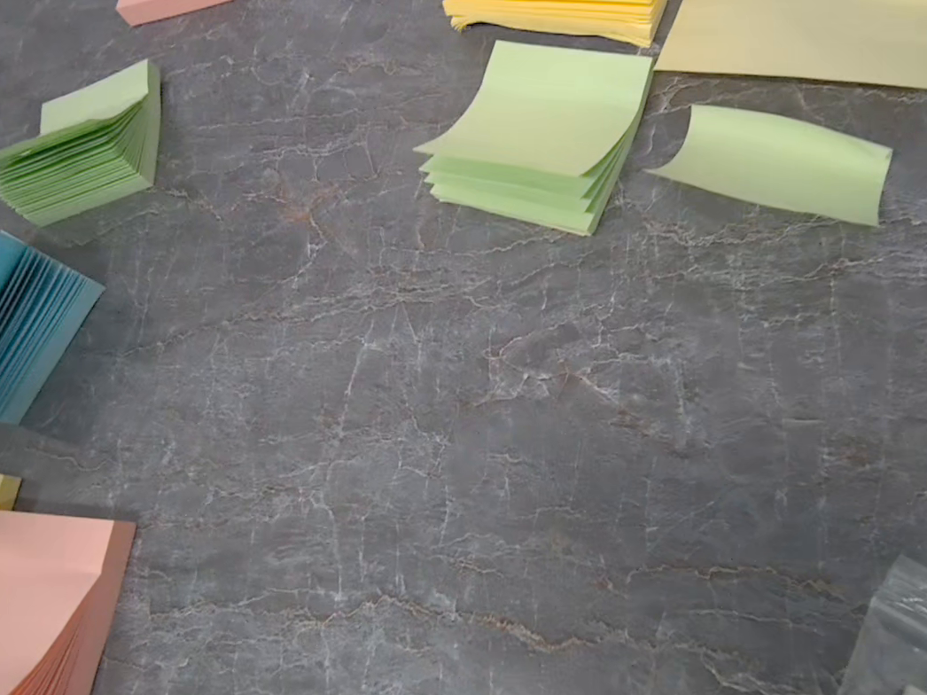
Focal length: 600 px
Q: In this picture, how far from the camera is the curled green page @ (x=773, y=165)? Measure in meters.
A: Approximately 0.232 m.
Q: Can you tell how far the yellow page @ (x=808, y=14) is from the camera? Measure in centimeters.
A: 24.9 cm or so.
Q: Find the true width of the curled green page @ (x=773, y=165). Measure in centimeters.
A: Probably around 3.5 cm.
